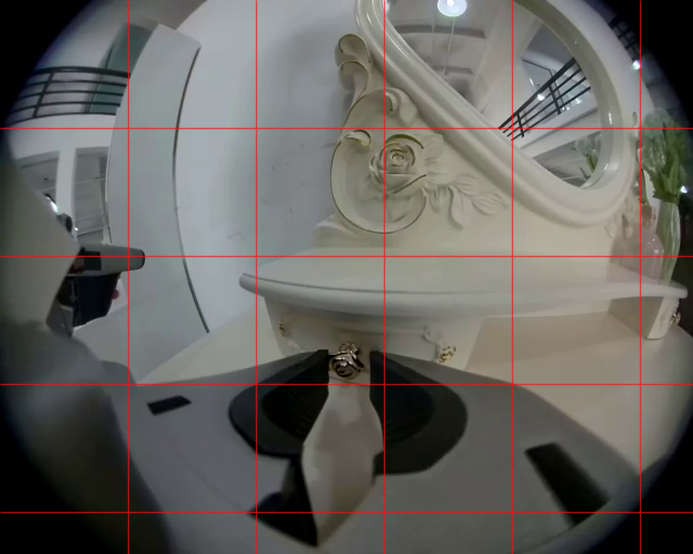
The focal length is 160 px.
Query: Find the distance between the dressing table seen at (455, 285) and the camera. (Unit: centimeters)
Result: 7.5
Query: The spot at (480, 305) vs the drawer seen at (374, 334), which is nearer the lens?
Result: spot at (480, 305)
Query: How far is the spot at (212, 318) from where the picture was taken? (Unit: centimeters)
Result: 49.5
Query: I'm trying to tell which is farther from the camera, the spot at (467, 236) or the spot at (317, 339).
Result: spot at (467, 236)
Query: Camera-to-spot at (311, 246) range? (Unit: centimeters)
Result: 28.8
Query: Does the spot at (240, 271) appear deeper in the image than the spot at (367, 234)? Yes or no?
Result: yes
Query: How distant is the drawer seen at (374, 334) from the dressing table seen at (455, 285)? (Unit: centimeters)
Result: 5.9
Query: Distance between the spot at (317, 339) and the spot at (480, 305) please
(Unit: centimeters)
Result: 10.5
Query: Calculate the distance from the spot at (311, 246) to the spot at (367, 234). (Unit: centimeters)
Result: 12.9
